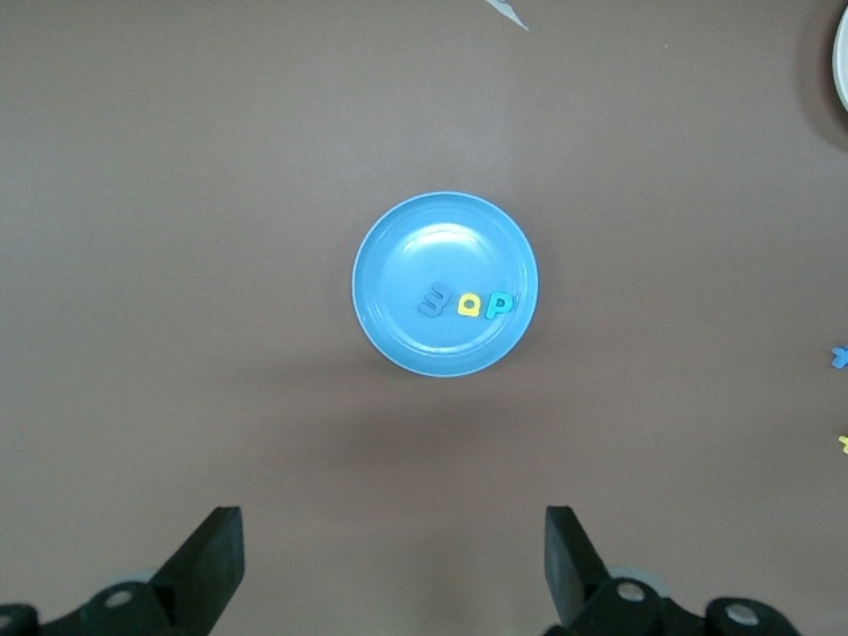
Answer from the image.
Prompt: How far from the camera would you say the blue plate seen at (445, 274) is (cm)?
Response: 56.1 centimeters.

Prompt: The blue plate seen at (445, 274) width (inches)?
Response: 7.7 inches.

